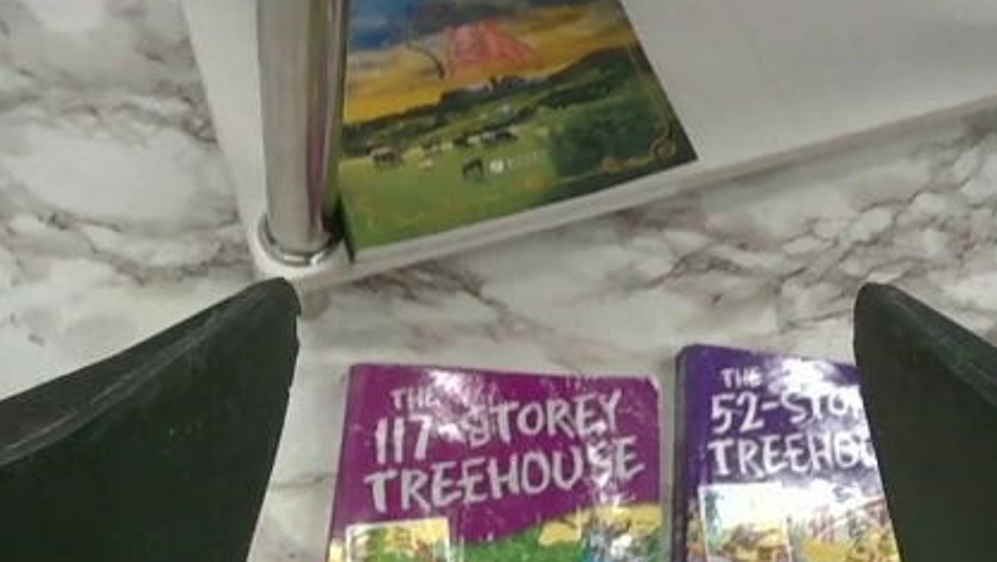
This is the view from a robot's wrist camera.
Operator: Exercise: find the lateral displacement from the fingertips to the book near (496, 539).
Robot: From here, 0.040m to the left.
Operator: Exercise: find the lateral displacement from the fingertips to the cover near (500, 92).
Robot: From here, 0.042m to the left.
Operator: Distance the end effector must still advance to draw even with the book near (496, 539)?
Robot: Looks like 0.047m.
